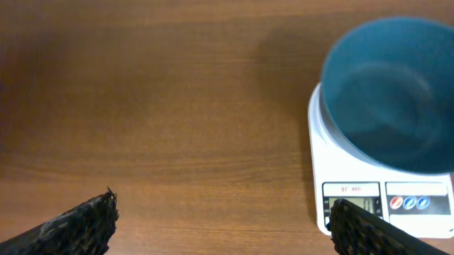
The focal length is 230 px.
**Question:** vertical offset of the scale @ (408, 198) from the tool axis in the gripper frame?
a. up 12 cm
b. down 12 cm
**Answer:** b. down 12 cm

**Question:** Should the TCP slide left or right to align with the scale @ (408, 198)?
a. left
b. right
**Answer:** b. right

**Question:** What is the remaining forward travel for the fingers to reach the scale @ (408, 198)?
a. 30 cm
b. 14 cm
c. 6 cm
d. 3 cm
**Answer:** b. 14 cm

